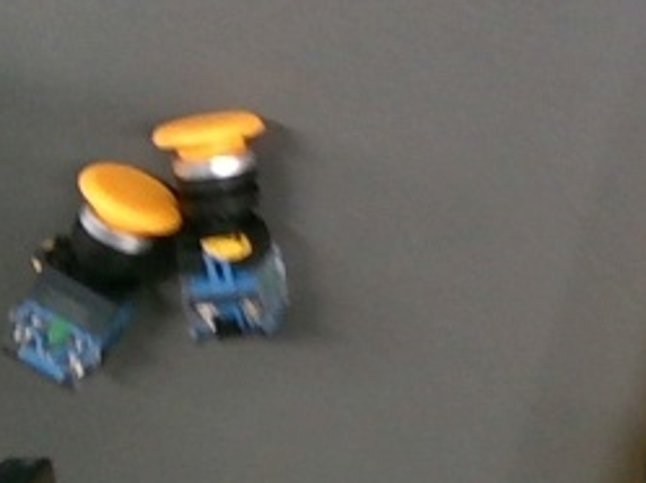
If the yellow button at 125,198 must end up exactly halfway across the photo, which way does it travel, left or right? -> Right
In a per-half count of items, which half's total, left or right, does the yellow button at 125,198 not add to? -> Right
